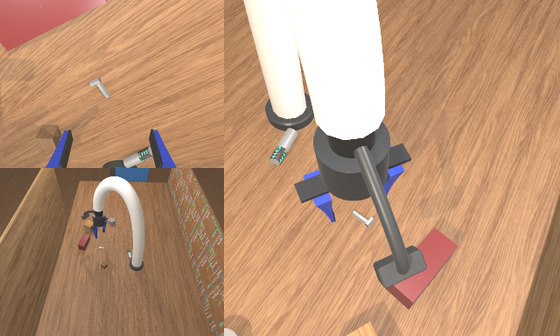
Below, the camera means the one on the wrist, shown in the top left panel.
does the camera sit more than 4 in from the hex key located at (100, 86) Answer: Yes.
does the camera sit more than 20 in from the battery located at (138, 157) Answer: No.
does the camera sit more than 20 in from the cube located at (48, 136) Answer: No.
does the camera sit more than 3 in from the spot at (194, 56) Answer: Yes.
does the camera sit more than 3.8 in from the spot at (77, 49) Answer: Yes.
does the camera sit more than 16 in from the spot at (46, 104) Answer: No.
